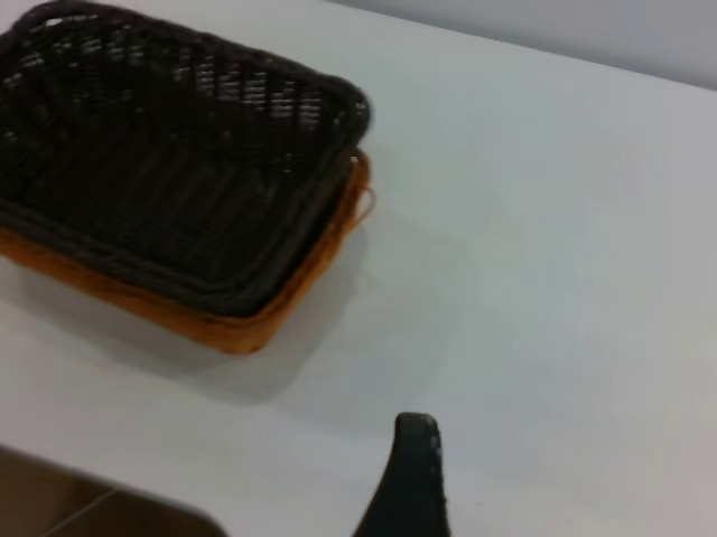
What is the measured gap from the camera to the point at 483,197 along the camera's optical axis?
59.6cm

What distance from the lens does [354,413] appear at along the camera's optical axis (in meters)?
0.486

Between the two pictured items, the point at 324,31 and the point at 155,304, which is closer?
the point at 155,304

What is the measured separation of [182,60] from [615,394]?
42.5 cm

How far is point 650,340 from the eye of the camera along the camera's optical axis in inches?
20.80

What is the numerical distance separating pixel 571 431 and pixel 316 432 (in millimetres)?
181

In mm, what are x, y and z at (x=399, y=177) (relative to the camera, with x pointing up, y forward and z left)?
(86, 604, -42)

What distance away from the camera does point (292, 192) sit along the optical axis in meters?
0.581

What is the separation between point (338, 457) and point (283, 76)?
0.941 ft

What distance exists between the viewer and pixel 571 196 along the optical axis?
1.975 feet

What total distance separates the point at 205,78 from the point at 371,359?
0.265 meters

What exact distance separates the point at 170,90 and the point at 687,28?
1.575 ft

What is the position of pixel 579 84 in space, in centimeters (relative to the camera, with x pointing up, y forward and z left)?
(18.8, 67.8, -22.4)

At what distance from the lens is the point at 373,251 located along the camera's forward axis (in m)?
0.562

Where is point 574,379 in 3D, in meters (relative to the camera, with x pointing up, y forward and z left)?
(-0.078, 0.508, -0.164)

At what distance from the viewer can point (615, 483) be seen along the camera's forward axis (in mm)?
467

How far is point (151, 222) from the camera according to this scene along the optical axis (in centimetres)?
56.2

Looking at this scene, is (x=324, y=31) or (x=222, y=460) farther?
(x=324, y=31)

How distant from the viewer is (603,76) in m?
0.685

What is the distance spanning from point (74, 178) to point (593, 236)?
0.442 meters
